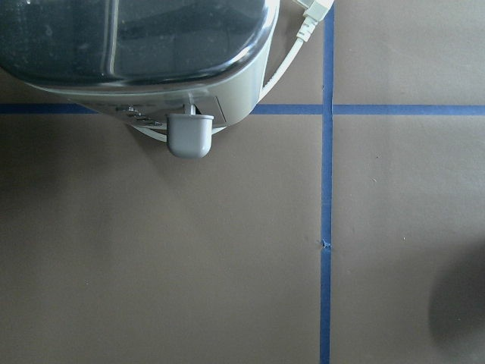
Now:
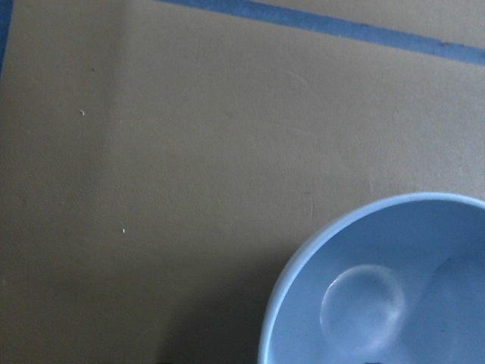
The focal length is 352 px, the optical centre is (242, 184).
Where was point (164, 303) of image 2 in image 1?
[429, 272]
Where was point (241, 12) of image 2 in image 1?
[449, 112]
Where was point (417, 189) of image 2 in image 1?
out of view
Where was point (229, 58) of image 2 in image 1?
[446, 138]
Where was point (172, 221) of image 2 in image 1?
[428, 229]
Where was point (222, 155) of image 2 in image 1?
[449, 191]
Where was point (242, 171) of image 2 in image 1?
[461, 198]
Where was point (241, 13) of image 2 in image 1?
[449, 113]
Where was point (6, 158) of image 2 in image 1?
[341, 209]
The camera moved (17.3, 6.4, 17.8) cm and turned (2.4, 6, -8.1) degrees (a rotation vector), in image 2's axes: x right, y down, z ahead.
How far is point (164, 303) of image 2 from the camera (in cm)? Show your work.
Match in image 1: (429, 272)
Lens distortion: small
With the camera's turn undone = (429, 272) rotated by (-2.4, -6, 8.1) degrees = (372, 306)
Disparity in x = 372 − 164 = 208 px
Pixels from centre = 372 − 242 = 130 px
Depth = (focal length × move right − pixels from centre × move ahead) / disparity = (352 × 17.3 − 130 × 17.8) / 208 = (6089.6 − 2314) / 208 = 3775.6 / 208 = 18.2 cm
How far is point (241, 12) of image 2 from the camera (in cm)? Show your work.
Match in image 1: (449, 112)
Lens distortion: small
With the camera's turn undone = (449, 112) rotated by (-2.4, -6, 8.1) degrees = (408, 156)
Disparity in x = 408 − 241 = 167 px
Pixels from centre = 408 − 242 = 166 px
Depth = (focal length × move right − pixels from centre × move ahead) / disparity = (352 × 17.3 − 166 × 17.8) / 167 = (6089.6 − 2954.8) / 167 = 3134.8 / 167 = 18.8 cm
